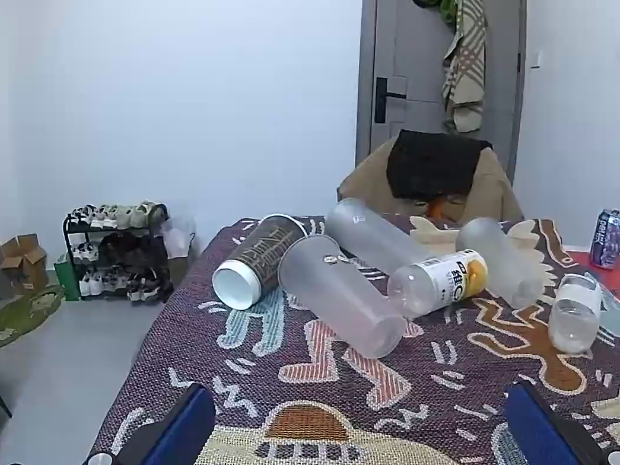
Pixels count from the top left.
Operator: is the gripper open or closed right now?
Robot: it looks open
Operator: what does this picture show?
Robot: a room with cups and bottles scattered on a cloth-covered table, with dark gripper parts poking in at the bottom of the view.
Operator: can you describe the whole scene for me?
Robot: a table covered with a dark patterned cloth holds several frosted plastic cups, a brown patterned paper cup and a couple of clear bottles, most of them lying on their sides. behind it there's a chair with clothes draped over it and a grey door with fabric hanging on it. a rack full of shoes and some cardboard boxes sit by the white wall on the left.
Operator: Distance between the dark paper cup at column 256, row 266 and the shoe rack at column 119, row 254 please
Use millimetres. A rough figure will do. Number only.
Robot: 1716
Operator: the dark paper cup at column 256, row 266, width
Use millimetres. A rough figure will do. Number only.
Robot: 60
